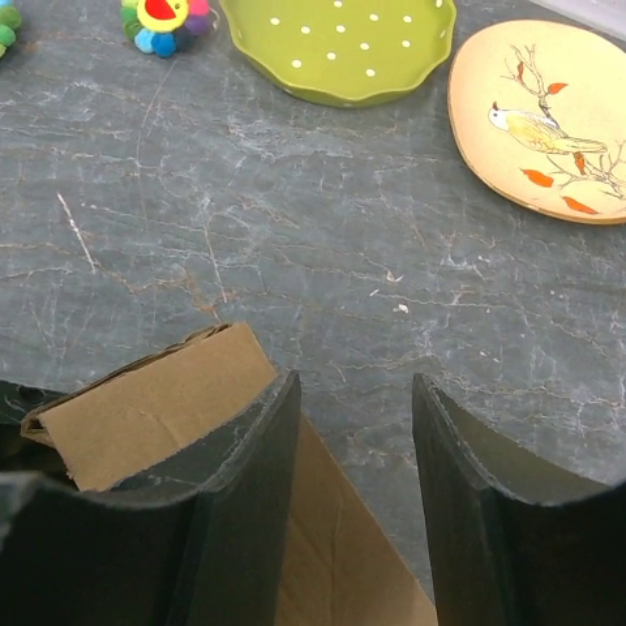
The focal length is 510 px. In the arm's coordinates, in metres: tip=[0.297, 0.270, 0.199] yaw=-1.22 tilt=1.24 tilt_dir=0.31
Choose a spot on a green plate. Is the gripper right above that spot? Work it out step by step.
Green plate: pixel (335, 52)
Where the gripper would land: (319, 453)
Error right in the picture ≈ 0.004 m
Error up in the picture ≈ 0.317 m
Picture right, in the arm's axes = (cos(yaw), sin(yaw)) = (cos(-1.22), sin(-1.22)) = (0.344, -0.939)
Picture up, in the arm's axes = (-sin(yaw), cos(yaw)) = (0.939, 0.344)
Move = error right × picture right + error up × picture up = 0.004 × (0.344, -0.939) + 0.317 × (0.939, 0.344) = (0.299, 0.105) m
New position = tip + move = (0.297, 0.270) + (0.299, 0.105) = (0.596, 0.375) m
Distance to move = √(0.299² + 0.105²) = 0.317 m
Lined up (within 0.02 m)? 0.317 ≥ 0.02, so no
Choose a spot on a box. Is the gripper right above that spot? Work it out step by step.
Box: pixel (347, 577)
Where the gripper would land: (319, 453)
Error right in the picture ≈ 0.000 m
Error up in the picture ≈ -0.052 m
Picture right, in the arm's axes = (cos(yaw), sin(yaw)) = (cos(-1.22), sin(-1.22)) = (0.344, -0.939)
Picture up, in the arm's axes = (-sin(yaw), cos(yaw)) = (0.939, 0.344)
Move = error right × picture right + error up × picture up = 0.000 × (0.344, -0.939) + (-0.052) × (0.939, 0.344) = (-0.049, -0.018) m
New position = tip + move = (0.297, 0.270) + (-0.049, -0.018) = (0.248, 0.252) m
Distance to move = √((-0.049)² + (-0.018)²) = 0.052 m
Lined up (within 0.02 m)? 0.052 ≥ 0.02, so no
